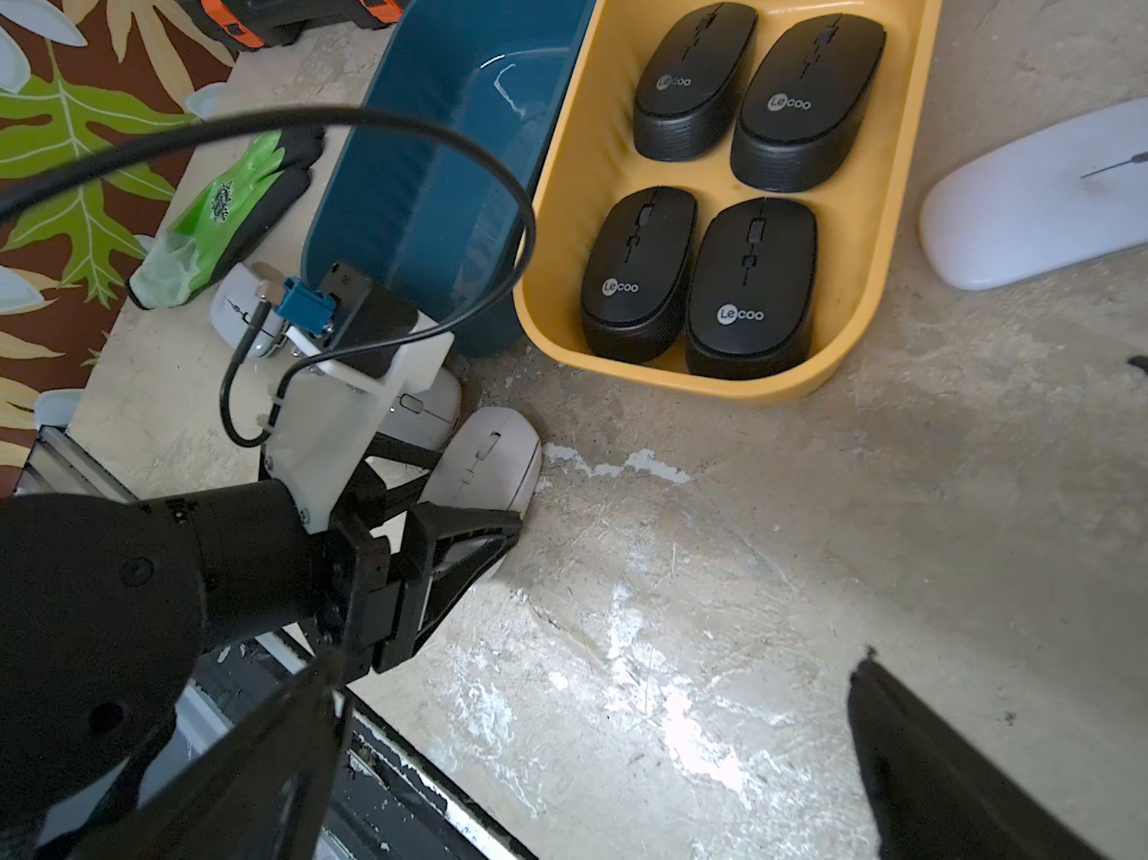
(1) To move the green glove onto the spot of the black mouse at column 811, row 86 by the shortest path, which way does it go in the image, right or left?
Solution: right
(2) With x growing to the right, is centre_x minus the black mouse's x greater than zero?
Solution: no
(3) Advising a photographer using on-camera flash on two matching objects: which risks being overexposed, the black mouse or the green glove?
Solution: the black mouse
